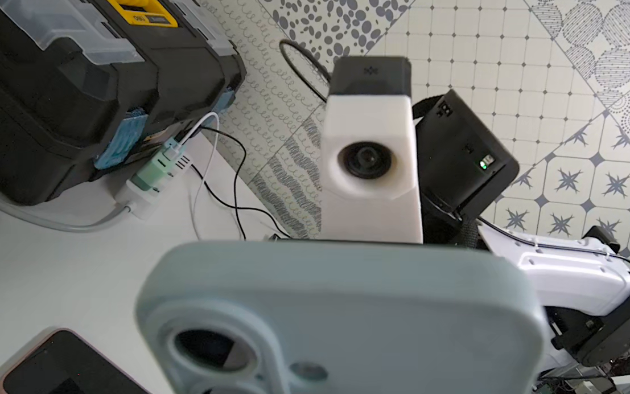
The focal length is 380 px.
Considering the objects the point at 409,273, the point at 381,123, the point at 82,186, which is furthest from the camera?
the point at 82,186

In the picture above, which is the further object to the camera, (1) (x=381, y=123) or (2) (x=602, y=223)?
(2) (x=602, y=223)

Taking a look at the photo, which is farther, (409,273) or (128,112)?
(128,112)

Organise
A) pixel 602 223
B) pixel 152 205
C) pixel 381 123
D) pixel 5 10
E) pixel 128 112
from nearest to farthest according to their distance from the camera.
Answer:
pixel 381 123, pixel 5 10, pixel 128 112, pixel 152 205, pixel 602 223

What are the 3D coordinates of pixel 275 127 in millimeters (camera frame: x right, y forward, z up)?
(-80, 834, 137)

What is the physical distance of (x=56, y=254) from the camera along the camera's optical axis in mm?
460

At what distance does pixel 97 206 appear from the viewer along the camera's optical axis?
53.6 centimetres

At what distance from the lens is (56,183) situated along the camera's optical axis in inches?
18.20

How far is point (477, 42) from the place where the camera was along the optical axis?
0.666 meters

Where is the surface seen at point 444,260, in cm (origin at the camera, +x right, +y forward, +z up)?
(2.1, 6.1, -1.0)

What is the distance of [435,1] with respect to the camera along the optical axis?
677 millimetres

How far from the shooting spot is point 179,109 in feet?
1.882

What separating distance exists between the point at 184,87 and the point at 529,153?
0.594 metres

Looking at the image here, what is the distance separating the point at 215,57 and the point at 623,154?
723 millimetres

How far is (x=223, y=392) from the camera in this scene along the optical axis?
0.077m

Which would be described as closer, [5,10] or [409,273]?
[409,273]

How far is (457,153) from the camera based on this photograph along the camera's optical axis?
0.729 ft

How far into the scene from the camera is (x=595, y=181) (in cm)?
65.7

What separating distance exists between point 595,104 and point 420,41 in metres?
0.327

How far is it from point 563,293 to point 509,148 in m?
0.426

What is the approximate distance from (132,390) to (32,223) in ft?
0.691

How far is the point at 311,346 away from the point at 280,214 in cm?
81.5

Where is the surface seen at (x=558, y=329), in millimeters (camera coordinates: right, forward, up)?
(273, 396, -139)
